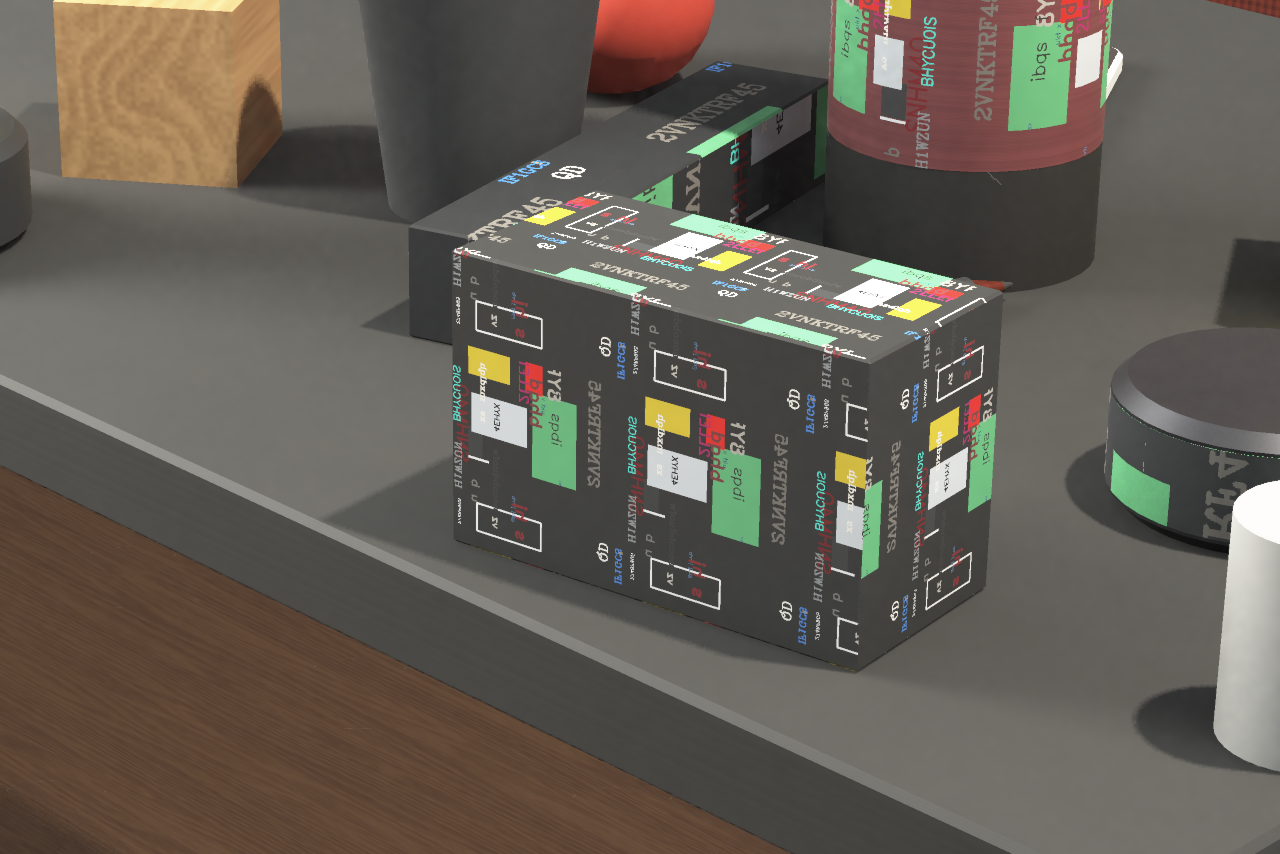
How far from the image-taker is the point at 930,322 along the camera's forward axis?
80.6 cm

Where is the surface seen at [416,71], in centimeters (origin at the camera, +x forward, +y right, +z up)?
(108.2, -7.1, 11.4)

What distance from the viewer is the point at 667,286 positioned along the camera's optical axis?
82.6 centimetres

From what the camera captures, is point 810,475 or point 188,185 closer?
point 810,475

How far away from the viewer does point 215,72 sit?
112.8 centimetres

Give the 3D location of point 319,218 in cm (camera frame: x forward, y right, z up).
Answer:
(111.5, -10.5, 6.9)

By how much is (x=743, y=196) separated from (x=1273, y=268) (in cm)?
17.2

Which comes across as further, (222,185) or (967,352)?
(222,185)

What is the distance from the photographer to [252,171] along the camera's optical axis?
45.63 inches

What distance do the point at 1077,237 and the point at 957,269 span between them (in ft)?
0.141

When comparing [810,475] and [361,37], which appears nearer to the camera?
[810,475]

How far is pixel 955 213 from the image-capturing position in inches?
41.27

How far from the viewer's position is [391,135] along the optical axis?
3.619 feet

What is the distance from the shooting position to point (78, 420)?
3.139 feet

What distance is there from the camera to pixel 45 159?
1168mm

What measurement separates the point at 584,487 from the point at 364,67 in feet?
1.520

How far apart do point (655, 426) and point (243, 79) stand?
14.21 inches
